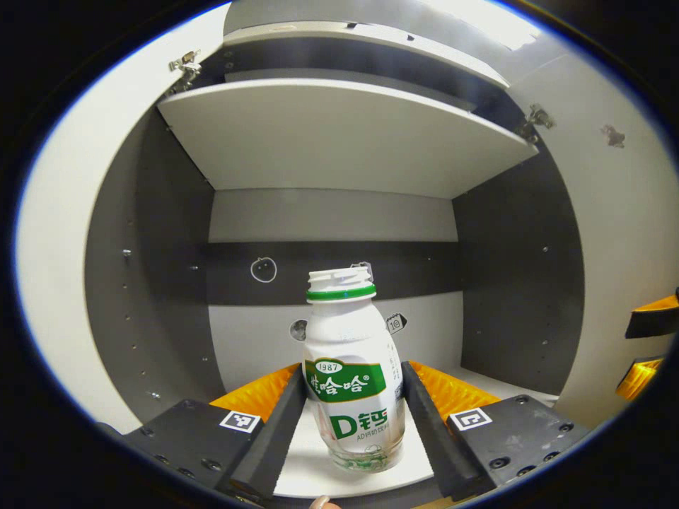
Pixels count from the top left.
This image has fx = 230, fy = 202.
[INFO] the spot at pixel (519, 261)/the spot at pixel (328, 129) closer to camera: the spot at pixel (328, 129)
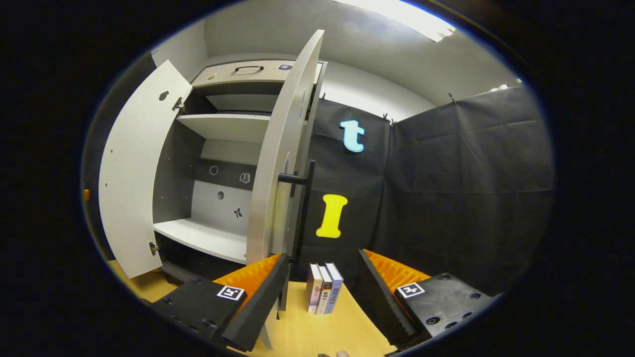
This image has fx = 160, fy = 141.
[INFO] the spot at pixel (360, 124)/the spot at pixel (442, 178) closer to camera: the spot at pixel (442, 178)
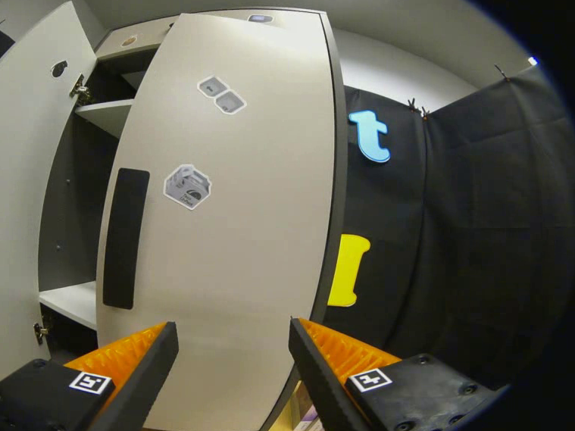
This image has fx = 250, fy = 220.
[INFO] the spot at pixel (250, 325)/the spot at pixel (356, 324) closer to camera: the spot at pixel (250, 325)
